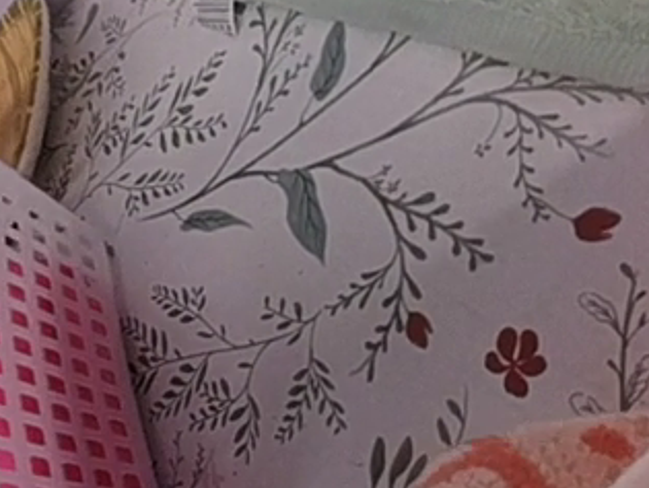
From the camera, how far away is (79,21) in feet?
1.319

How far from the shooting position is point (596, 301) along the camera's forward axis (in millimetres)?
158

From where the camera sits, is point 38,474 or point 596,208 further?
point 38,474

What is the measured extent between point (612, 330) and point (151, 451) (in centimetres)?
18.1

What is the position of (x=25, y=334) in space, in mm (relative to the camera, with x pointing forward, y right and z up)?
(219, -100, -30)

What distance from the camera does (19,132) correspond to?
38.2 cm

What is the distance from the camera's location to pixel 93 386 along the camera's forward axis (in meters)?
0.238

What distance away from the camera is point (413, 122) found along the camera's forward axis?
0.682 ft

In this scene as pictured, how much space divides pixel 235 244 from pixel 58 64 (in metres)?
0.233

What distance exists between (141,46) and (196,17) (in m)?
0.059

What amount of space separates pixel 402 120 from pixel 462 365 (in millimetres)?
77

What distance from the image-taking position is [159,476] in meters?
0.254

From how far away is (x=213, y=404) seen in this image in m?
0.240

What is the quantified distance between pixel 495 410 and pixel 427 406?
0.81 inches

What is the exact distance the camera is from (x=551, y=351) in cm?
16.3

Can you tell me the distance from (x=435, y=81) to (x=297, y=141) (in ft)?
0.186

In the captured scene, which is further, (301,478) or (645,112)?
(301,478)

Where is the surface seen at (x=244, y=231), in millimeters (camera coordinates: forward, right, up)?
(248, -28, 4)

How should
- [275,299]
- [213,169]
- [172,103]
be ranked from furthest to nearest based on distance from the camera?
[172,103], [213,169], [275,299]

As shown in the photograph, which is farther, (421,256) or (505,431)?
(421,256)

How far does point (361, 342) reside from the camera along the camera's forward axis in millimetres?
203

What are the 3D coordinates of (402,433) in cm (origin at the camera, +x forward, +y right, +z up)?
(18.7, 2.1, -5.2)

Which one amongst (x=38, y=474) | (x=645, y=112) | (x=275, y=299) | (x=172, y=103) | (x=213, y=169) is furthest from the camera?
(x=172, y=103)
